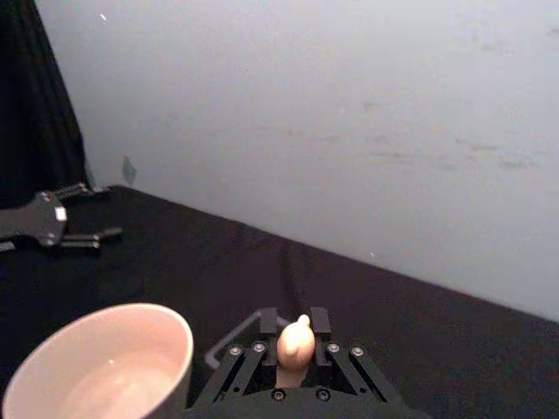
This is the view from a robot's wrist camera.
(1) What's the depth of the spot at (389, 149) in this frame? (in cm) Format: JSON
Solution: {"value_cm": 41.9}
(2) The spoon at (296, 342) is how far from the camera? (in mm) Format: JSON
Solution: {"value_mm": 140}
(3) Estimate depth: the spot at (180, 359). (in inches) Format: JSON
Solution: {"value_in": 11.7}
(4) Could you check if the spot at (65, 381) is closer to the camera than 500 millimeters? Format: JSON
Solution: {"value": true}
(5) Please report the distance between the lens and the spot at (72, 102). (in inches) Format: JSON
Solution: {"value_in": 34.6}
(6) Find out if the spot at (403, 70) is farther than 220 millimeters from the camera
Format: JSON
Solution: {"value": true}
